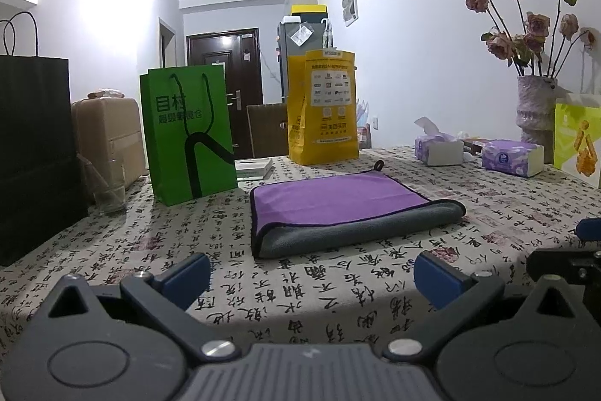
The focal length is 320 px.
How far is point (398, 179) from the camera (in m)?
0.676
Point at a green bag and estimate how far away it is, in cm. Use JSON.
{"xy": [187, 130], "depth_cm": 60.3}
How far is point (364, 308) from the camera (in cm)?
27.7
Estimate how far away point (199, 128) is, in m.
0.621
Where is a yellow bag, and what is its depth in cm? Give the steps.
Position in the image: (322, 126)
Endpoints: (287, 108), (355, 105)
Apparent size = √((355 - 287)² + (108 - 105)²) = 68 px
True size ≈ 19.7 cm
Distance from the camera = focal length × true size / apparent size = 320 × 19.7 / 68 = 92.7 cm
